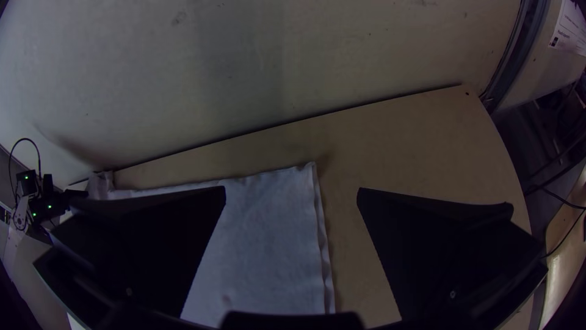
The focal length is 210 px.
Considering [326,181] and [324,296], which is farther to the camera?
[326,181]

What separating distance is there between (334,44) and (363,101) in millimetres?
110

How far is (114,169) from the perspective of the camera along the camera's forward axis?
0.357 meters

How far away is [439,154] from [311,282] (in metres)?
0.216

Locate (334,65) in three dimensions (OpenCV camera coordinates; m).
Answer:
(0.051, -0.088, 0.236)

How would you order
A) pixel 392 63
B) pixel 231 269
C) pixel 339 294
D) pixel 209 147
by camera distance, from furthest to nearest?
pixel 209 147, pixel 392 63, pixel 231 269, pixel 339 294

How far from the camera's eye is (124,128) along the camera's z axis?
0.274 metres

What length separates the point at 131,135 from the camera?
29.3cm

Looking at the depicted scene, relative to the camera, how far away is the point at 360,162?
242 mm

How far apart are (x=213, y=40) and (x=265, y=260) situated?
244 millimetres

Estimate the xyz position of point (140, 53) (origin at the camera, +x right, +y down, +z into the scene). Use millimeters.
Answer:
(-172, -97, 177)

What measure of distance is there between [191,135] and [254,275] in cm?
23.3

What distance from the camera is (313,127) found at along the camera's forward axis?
281 millimetres

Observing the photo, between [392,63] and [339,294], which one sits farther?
[392,63]

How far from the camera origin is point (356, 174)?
23.6cm

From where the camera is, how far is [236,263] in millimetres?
211

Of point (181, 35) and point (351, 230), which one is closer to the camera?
point (181, 35)

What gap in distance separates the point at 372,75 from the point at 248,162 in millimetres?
202

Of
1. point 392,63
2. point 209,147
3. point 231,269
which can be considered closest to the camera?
point 231,269

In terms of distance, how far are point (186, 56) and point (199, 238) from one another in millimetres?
196

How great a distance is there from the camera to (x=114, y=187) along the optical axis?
32.0 centimetres

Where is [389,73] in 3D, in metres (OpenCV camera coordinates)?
(0.130, -0.089, 0.251)

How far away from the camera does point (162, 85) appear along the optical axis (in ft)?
0.733
